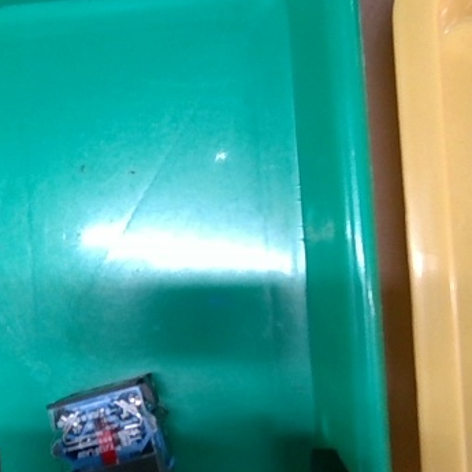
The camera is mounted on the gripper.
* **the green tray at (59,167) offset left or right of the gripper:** Left by 42 mm.
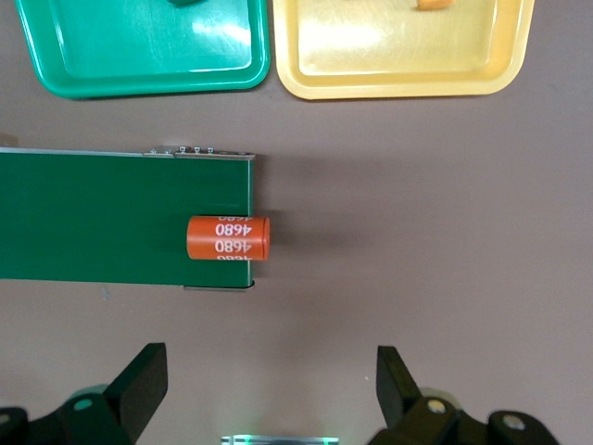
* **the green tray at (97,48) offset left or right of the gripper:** Left by 211 mm.
